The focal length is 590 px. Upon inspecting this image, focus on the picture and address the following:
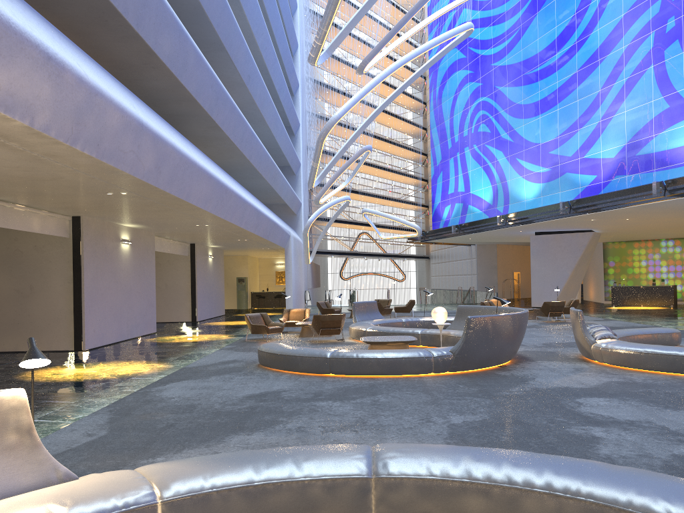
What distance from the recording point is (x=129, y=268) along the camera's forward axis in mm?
18150

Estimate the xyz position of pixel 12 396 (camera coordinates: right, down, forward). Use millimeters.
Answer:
(-2034, 739, 3653)

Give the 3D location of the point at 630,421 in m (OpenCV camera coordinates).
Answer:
(3.19, 1.60, 6.54)

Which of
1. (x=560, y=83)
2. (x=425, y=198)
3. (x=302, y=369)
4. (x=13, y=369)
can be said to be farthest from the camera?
(x=425, y=198)

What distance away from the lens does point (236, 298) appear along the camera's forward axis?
3840cm

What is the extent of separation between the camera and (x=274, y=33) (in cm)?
2882

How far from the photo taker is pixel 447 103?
38.1 m

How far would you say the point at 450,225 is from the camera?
3801cm

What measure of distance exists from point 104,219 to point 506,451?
47.5 feet

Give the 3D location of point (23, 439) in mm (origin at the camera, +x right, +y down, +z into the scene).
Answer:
(-1969, 1003, 3654)

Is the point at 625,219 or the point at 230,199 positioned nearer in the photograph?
the point at 230,199

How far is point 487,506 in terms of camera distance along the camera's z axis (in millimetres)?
3688

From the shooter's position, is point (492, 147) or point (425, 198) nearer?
point (492, 147)

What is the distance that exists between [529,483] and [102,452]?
4118 millimetres

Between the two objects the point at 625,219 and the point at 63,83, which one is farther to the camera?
the point at 625,219

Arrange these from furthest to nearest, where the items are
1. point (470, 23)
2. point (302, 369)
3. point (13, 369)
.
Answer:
point (470, 23) > point (13, 369) > point (302, 369)

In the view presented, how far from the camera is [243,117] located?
18233 millimetres

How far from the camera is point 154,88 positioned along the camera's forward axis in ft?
50.4

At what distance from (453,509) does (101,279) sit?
14359 millimetres

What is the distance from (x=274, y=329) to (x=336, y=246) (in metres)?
30.2

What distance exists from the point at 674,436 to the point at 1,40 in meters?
7.68

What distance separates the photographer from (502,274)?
150 feet

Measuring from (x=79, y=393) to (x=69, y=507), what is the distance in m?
6.32
